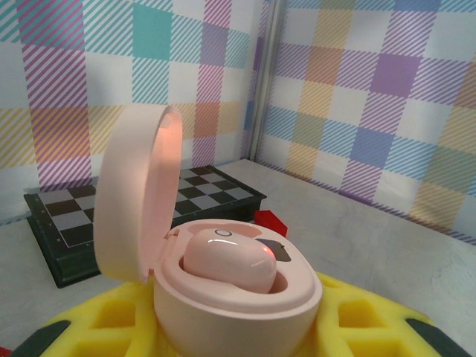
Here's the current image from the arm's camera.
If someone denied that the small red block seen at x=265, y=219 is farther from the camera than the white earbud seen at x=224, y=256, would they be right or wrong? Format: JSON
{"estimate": "wrong"}
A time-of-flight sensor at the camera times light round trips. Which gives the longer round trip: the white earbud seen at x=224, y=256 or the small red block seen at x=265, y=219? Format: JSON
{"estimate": "the small red block"}
